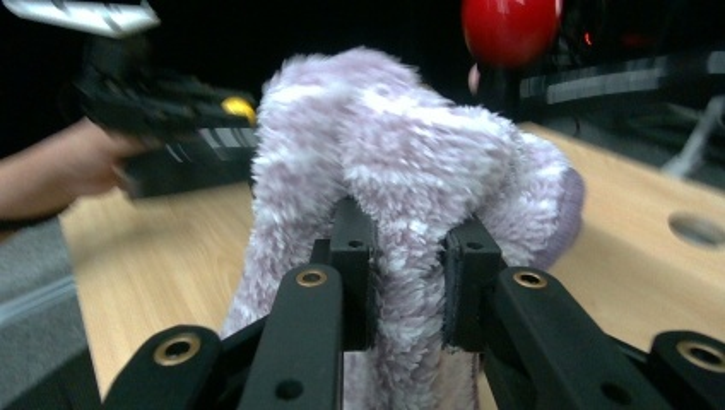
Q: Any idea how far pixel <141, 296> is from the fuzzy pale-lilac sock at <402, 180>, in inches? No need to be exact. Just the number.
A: 14
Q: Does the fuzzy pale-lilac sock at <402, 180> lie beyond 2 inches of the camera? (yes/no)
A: Yes
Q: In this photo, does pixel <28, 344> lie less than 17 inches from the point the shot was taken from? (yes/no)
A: No
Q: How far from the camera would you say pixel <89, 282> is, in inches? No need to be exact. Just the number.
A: 14
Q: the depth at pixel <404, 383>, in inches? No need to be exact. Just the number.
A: 4
